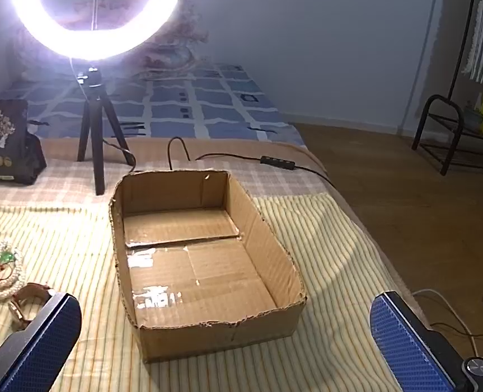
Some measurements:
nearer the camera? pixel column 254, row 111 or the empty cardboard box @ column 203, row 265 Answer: empty cardboard box @ column 203, row 265
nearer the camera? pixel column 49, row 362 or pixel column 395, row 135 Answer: pixel column 49, row 362
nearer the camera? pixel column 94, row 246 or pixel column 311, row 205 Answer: pixel column 94, row 246
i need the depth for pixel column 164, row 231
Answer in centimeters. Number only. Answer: 45.6
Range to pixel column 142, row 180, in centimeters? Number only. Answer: 46.6
